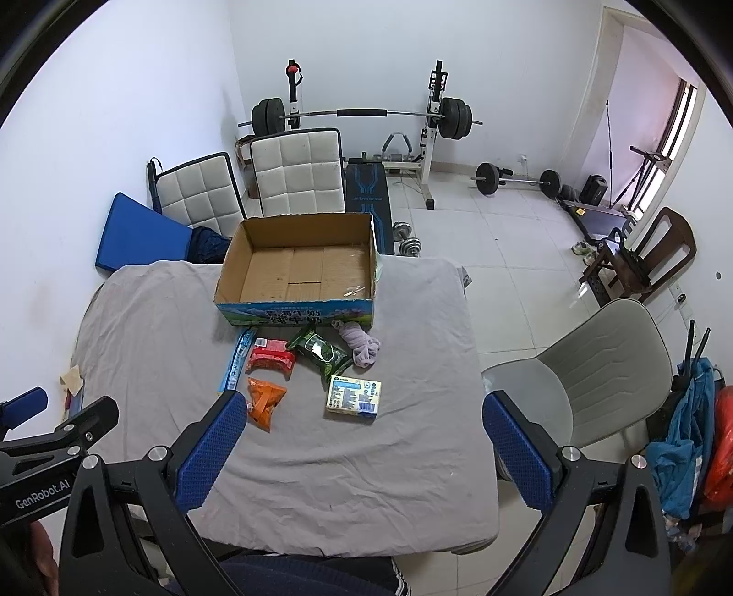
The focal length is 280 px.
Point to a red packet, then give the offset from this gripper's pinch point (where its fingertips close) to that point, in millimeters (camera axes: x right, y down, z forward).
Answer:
(270, 358), offset (-238, 82, 520)

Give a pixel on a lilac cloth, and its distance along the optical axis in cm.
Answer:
(362,343), 66.4 cm

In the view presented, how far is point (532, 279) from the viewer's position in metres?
1.801

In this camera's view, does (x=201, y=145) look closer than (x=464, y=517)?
No

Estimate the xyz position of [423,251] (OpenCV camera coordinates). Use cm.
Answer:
(38.9, -40.1, 188.1)

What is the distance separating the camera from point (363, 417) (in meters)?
0.590

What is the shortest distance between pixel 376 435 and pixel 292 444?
0.600 ft

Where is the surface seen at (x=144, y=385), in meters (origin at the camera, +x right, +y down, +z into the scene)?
(-0.611, 0.208, 0.571)

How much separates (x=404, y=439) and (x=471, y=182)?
8.559ft

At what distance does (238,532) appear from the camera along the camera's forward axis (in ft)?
1.367

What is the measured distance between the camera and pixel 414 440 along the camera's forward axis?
0.558 meters

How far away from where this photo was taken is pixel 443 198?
2254 millimetres

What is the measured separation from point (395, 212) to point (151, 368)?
6.391ft

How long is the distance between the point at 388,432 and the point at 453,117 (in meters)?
2.006

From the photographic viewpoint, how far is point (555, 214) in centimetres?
228.6

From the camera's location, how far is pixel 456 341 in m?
0.702

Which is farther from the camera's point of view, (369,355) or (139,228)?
(139,228)

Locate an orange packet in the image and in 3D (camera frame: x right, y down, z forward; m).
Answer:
(265,397), at (-0.232, 0.201, 0.589)

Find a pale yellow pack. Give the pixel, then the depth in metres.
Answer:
(353, 395), 0.605 metres

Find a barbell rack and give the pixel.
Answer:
(362, 113)

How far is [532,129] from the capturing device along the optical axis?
1935mm

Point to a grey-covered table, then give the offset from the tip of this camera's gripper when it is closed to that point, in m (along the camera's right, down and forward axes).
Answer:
(151,330), offset (-0.649, 0.026, 0.531)

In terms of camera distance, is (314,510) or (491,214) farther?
(491,214)
